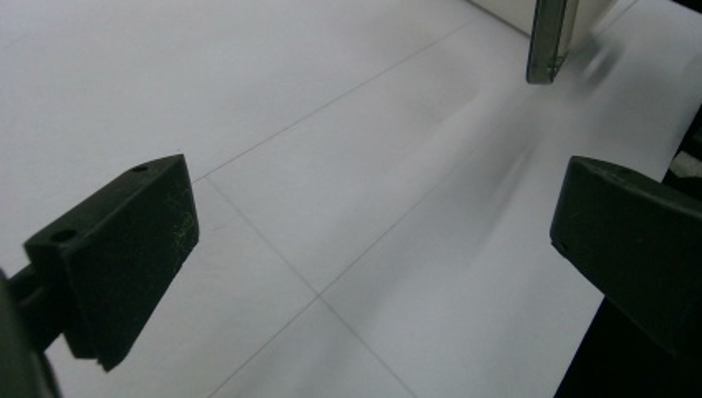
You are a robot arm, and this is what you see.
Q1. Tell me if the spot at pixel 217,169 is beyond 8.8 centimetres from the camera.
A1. Yes

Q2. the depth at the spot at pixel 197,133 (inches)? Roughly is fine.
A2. 9 inches

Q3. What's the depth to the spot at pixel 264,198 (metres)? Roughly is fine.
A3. 0.20 metres

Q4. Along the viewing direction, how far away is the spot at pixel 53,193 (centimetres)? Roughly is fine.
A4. 18 centimetres

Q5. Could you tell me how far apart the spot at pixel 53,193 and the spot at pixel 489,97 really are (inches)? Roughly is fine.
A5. 11 inches

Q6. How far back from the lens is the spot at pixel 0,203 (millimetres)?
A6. 175 millimetres

